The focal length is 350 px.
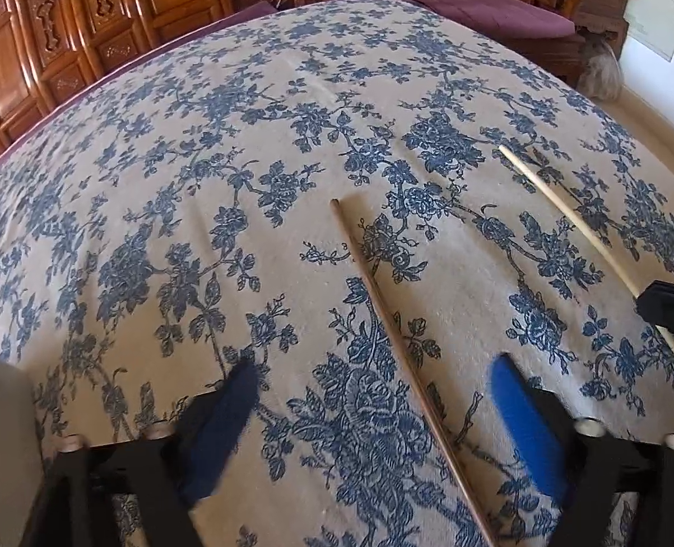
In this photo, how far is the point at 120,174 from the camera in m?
0.25

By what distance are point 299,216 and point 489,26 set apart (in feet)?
2.62

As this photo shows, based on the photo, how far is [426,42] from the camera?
324 mm

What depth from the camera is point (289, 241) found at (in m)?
0.19

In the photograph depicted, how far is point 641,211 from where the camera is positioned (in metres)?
0.17

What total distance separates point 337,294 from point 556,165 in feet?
0.59

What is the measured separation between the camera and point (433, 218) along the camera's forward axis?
18.5 cm

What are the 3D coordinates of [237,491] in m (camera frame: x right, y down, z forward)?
(-0.046, 0.094, 0.124)

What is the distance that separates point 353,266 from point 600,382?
13.9cm

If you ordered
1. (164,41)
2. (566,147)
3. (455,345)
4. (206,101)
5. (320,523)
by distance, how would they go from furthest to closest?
(164,41) > (206,101) > (566,147) > (455,345) > (320,523)

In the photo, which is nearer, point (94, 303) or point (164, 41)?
point (94, 303)

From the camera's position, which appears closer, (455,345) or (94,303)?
(455,345)

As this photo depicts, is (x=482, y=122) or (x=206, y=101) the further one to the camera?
(x=206, y=101)

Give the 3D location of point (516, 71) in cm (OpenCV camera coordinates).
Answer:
(18.2, -21.3, 27.8)

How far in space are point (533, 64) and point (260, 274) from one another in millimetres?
362

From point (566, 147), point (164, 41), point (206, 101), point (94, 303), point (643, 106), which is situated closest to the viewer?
point (94, 303)

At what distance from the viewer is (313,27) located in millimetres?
384

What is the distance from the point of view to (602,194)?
18.1 cm

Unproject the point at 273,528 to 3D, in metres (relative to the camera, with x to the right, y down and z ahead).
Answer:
(-0.030, 0.106, 0.114)

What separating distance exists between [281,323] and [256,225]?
0.07 metres

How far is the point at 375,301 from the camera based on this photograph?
0.16 metres

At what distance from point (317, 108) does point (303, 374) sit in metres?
0.21

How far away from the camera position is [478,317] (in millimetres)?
152
